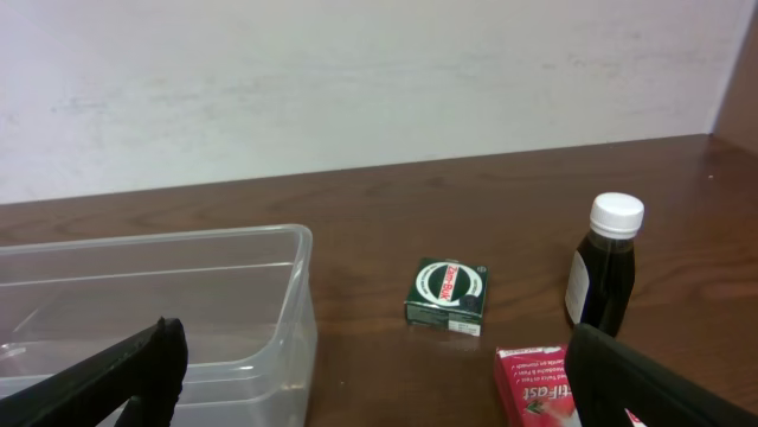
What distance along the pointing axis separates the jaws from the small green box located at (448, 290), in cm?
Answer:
Looks like 19.4 centimeters.
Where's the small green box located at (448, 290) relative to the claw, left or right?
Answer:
That's right.
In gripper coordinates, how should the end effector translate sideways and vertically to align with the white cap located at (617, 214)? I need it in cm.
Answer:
In the tool frame, pointing the fingers straight at the white cap located at (617, 214) calls for a shift of 15.6 centimeters right and 3.3 centimeters down.
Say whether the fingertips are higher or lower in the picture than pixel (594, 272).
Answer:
In the picture, the fingertips appear lower than pixel (594, 272).
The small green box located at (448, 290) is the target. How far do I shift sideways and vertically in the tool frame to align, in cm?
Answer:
It's 6.0 centimeters right and 12.2 centimeters down in the gripper's frame.
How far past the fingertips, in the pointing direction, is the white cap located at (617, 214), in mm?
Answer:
154 millimeters from the fingertips.
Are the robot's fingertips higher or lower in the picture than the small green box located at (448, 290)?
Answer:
In the picture, the robot's fingertips appear lower than the small green box located at (448, 290).
